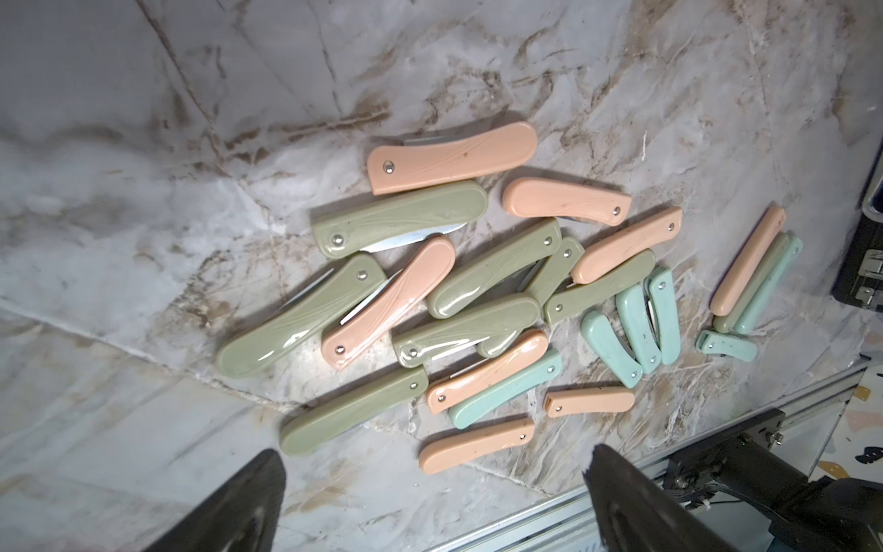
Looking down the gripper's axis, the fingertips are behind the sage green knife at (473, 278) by 4.4 in.
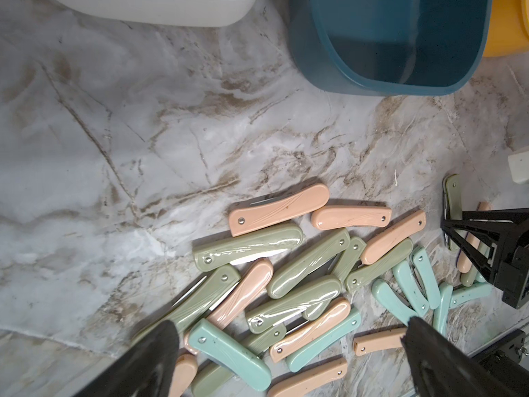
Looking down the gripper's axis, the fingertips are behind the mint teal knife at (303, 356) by 3.4 in.
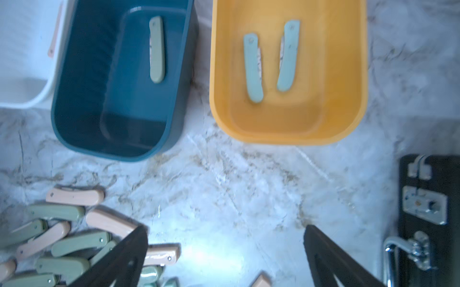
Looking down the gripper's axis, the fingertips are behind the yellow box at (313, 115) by 6.2 in.
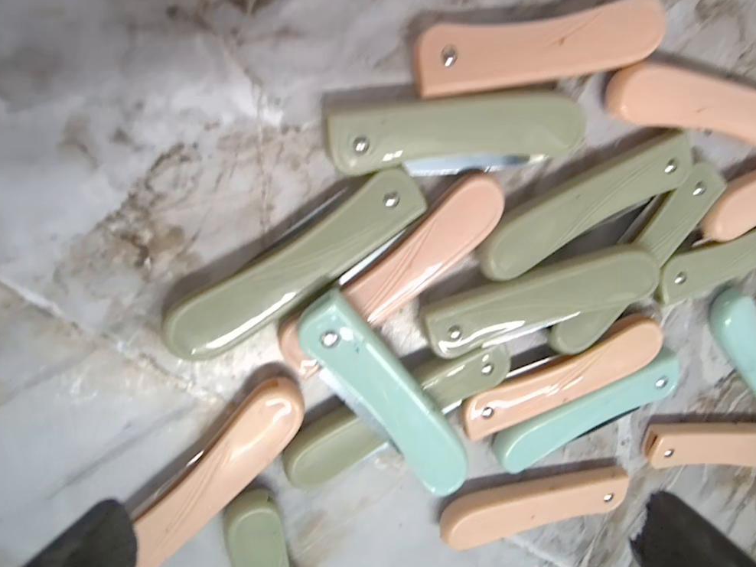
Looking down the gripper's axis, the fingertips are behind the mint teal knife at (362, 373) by 3.1 in.
